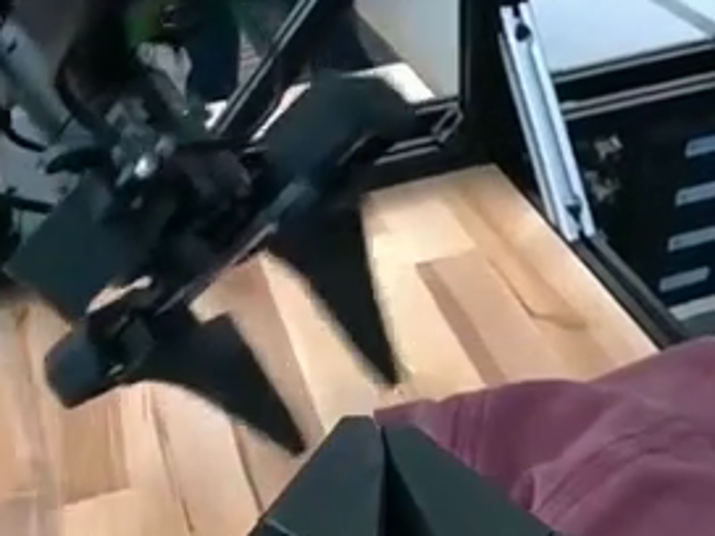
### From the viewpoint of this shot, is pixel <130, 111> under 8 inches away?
No.

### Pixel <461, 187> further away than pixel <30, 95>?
Yes.

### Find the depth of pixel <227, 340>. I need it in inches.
The range from the camera to pixel <227, 340> is 14.1 inches.

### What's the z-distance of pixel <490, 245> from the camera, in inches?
The distance from the camera to pixel <490, 245> is 21.5 inches.

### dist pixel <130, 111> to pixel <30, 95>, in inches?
The straight-line distance between pixel <130, 111> and pixel <30, 95> is 1.9 inches.

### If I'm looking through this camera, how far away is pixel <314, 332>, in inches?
Measured from the camera, pixel <314, 332> is 19.3 inches away.

